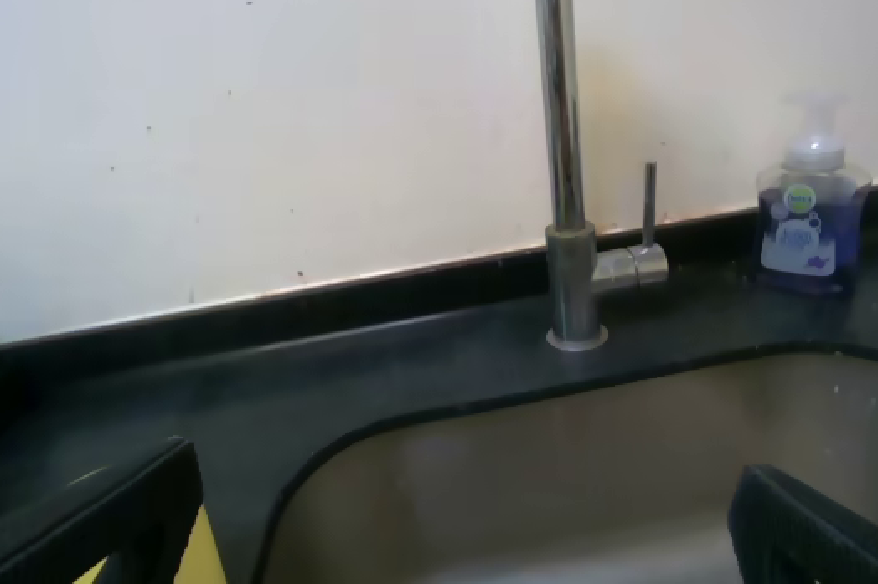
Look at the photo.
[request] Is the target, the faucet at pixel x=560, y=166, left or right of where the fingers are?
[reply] right
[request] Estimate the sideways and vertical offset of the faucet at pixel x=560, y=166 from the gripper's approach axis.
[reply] 0.064 metres right / 0.036 metres down
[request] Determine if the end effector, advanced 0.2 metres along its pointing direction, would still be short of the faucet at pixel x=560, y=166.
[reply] yes
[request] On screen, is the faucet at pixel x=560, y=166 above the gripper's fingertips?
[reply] yes
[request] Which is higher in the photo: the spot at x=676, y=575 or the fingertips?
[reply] the fingertips
